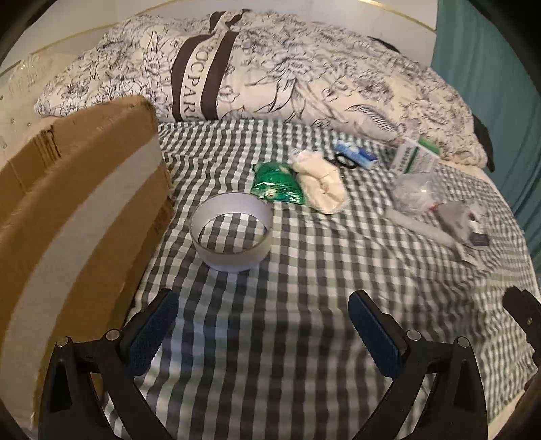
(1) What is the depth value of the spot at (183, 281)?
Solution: It's 179 millimetres away.
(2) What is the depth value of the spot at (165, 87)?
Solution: It's 350 millimetres away.
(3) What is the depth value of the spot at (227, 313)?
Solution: It's 164 millimetres away.
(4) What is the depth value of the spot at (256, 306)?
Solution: It's 171 millimetres away.
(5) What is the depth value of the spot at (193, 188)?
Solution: It's 268 millimetres away.
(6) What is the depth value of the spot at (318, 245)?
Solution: It's 213 millimetres away.
